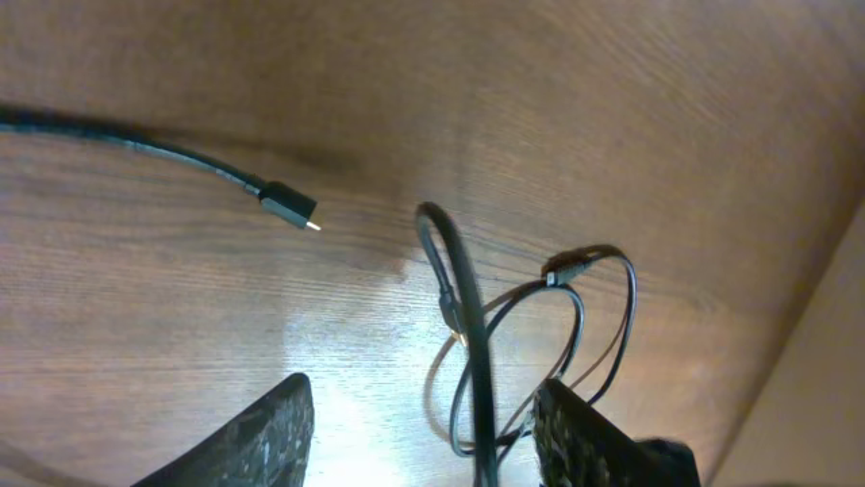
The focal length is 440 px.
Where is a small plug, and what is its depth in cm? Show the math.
Pixel: (287, 203)
Edges: (260, 190), (310, 215)
Size in the image = √((310 − 260)² + (215 − 190)²) = 56 px
True size ≈ 2.4 cm
Depth = focal length × true size ÷ size in the image = 440 × 2.4 ÷ 56 = 18.9 cm
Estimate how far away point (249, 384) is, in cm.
23.5
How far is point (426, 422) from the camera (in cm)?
32.0
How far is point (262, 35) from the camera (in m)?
0.18
